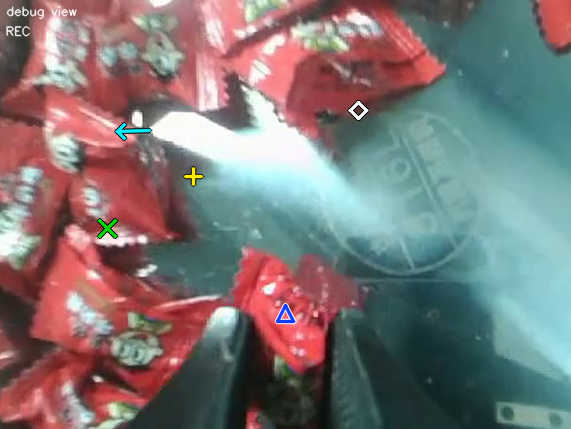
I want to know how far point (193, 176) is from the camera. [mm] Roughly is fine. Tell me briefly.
The camera is 162 mm from point (193, 176).
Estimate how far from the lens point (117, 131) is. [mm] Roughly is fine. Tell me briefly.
145 mm, roughly.
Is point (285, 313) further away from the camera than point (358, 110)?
No
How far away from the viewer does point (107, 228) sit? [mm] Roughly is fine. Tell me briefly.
151 mm or so.
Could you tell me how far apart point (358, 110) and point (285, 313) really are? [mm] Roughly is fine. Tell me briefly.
approx 63 mm
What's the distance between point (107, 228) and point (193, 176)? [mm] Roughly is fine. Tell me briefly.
Looks like 25 mm.
